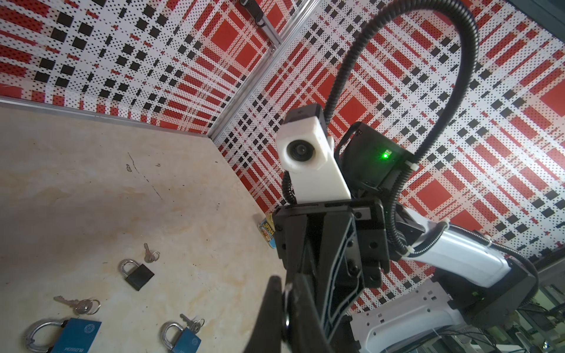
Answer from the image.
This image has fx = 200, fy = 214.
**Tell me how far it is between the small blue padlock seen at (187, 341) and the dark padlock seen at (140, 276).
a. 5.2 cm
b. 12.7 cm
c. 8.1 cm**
b.

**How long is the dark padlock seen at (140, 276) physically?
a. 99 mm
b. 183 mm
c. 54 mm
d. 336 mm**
c.

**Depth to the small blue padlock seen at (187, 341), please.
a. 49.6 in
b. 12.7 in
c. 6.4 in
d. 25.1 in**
b.

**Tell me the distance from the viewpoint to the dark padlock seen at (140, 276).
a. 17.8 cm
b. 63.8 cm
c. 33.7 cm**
c.

